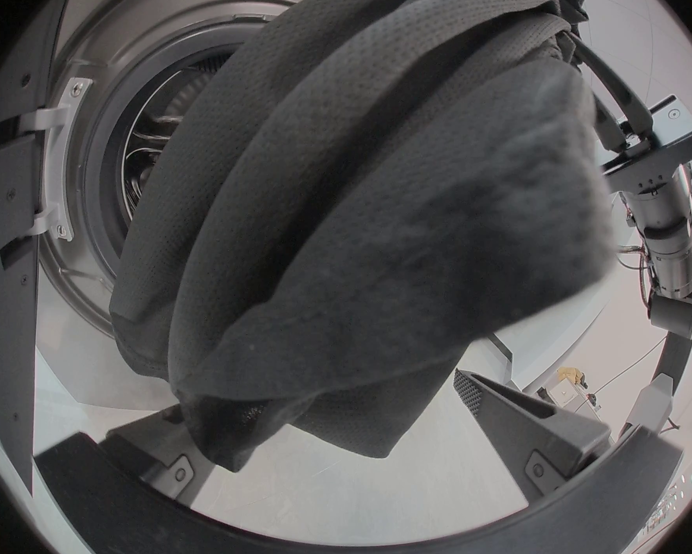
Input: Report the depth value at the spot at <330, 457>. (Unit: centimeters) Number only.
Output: 41.3
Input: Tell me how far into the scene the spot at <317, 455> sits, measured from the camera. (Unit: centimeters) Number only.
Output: 40.4
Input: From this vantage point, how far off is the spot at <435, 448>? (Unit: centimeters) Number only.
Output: 56.2
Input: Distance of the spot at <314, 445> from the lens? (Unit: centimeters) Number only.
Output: 42.4
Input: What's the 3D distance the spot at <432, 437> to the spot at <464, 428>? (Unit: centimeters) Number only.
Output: 26.3
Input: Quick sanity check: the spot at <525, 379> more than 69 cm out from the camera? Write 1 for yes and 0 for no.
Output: 1
